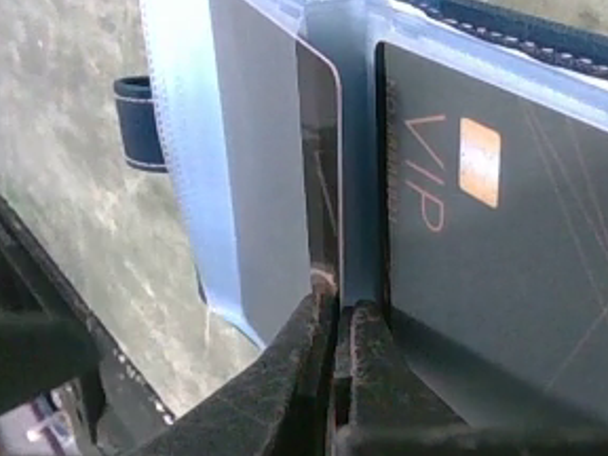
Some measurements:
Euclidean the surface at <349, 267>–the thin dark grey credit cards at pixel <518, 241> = 0.041 meters.
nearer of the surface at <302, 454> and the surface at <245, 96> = The surface at <302, 454>.
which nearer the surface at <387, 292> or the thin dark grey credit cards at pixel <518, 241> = The thin dark grey credit cards at pixel <518, 241>.
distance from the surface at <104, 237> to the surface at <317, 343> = 0.206 meters.
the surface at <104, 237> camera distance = 0.310 meters.
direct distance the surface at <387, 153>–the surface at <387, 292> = 0.027 meters.
